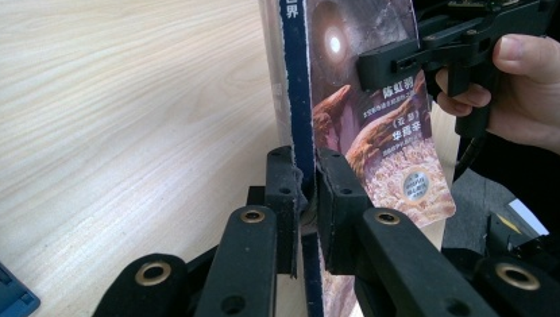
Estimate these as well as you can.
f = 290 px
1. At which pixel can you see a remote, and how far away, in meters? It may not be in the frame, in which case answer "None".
None
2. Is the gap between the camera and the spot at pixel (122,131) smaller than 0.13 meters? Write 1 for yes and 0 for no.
0
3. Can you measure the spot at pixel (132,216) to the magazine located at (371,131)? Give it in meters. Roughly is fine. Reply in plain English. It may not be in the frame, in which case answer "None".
About 0.17 meters, straight-line.
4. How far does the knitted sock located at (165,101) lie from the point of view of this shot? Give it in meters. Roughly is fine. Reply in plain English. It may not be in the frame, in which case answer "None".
None
